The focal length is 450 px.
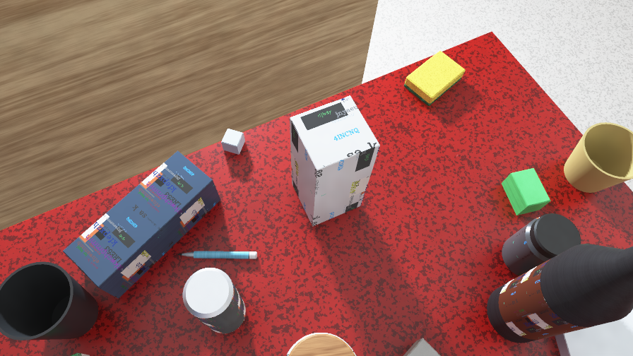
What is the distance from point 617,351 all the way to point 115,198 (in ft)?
2.311

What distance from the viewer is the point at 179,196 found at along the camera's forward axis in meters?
0.590

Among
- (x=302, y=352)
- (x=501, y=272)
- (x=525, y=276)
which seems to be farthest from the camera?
(x=501, y=272)

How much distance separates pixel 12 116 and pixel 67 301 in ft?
1.766

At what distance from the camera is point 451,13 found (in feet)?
6.949

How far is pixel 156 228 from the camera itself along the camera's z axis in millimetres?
571

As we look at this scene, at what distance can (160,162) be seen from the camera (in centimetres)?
131.6

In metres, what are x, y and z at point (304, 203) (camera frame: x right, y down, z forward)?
(-0.018, 0.037, 0.646)

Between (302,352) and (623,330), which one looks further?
(623,330)

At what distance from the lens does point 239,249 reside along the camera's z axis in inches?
24.93

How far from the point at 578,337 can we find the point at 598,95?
1.713m

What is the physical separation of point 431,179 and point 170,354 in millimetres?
439

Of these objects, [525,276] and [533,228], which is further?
[533,228]

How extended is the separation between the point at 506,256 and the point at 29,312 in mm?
613

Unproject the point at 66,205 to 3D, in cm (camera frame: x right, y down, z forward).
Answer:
(-36.1, 4.0, 65.3)

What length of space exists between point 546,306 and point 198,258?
0.429m

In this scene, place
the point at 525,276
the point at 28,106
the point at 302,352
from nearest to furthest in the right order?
the point at 302,352
the point at 525,276
the point at 28,106

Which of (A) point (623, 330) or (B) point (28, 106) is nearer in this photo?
(A) point (623, 330)

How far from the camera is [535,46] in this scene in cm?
204.6

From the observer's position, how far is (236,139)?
26.80 inches

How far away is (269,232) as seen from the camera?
0.645m

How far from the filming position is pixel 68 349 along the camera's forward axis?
1.868 ft

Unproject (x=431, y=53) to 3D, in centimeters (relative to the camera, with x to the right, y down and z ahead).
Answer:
(51.0, -55.4, 200.9)
